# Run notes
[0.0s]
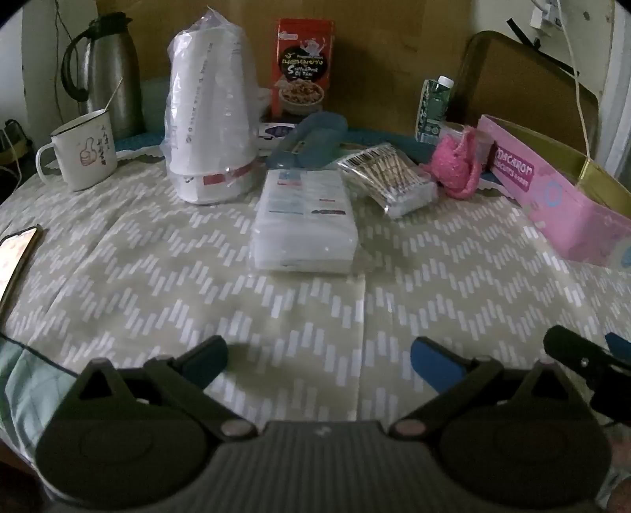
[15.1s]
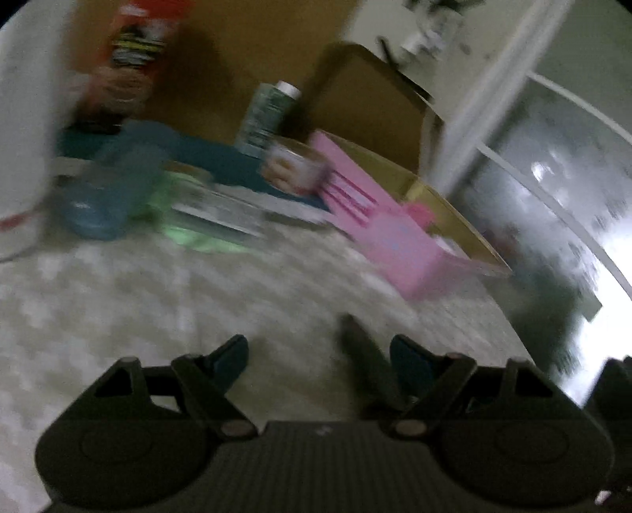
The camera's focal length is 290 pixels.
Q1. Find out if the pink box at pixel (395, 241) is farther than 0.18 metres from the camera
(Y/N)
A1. Y

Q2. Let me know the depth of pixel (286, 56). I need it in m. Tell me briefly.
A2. Its depth is about 0.376 metres.

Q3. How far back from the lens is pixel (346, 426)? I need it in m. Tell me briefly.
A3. It's roughly 0.062 metres from the lens.

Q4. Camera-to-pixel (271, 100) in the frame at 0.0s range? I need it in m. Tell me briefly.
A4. Roughly 0.393 metres from the viewpoint.

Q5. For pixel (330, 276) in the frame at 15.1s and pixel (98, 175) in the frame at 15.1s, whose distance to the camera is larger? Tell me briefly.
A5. Pixel (330, 276) in the frame at 15.1s is further away.

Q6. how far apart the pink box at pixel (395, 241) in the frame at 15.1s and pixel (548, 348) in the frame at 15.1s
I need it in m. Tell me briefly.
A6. About 0.494 metres apart.

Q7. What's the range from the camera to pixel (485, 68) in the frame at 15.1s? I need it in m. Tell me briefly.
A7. Close to 0.537 metres.

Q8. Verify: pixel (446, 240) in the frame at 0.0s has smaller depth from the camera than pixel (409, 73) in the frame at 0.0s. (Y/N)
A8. Y

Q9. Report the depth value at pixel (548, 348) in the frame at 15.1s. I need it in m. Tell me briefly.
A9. 0.481 metres from the camera.

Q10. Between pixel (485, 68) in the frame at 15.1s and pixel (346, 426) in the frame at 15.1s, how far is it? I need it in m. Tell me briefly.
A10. Somewhere around 0.838 metres.

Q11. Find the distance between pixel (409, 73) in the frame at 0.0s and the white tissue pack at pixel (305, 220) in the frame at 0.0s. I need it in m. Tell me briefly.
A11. The distance is about 0.434 metres.

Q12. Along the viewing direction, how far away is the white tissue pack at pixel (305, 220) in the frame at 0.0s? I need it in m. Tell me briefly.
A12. Roughly 0.177 metres from the viewpoint.

